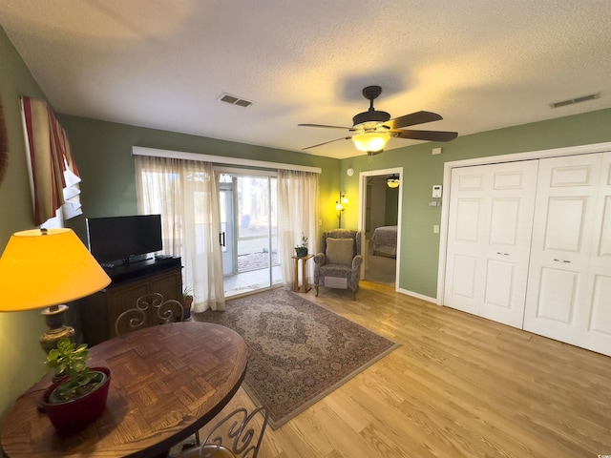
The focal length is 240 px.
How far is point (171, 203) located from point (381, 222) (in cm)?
675

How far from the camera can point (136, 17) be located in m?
1.25

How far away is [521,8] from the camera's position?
119 centimetres

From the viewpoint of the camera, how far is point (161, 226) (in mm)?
3070

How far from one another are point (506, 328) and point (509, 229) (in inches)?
49.3

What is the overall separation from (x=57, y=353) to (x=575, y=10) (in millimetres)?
2729

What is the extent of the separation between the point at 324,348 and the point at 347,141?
284cm

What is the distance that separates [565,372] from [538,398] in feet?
2.01

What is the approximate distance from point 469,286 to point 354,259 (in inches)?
64.8

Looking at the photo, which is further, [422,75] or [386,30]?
[422,75]

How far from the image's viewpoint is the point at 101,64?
1673 mm

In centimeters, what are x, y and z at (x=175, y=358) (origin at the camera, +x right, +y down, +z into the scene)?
(-71, 70, 133)

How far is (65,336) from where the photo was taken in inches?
43.0

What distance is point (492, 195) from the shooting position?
3209 millimetres

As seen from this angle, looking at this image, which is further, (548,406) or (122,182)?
(122,182)

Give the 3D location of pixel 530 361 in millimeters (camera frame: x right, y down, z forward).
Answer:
(2254, 1326, 2443)

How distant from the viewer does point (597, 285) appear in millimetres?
2539

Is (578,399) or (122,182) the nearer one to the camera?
(578,399)

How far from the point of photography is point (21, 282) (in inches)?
33.5

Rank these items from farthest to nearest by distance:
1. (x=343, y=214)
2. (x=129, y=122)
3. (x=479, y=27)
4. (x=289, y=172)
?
(x=343, y=214) → (x=289, y=172) → (x=129, y=122) → (x=479, y=27)

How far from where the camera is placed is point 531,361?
2443mm

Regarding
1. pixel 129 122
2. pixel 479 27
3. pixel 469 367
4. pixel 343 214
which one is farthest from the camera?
pixel 343 214

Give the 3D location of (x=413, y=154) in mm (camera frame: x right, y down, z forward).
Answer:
(1748, -1209, 3932)
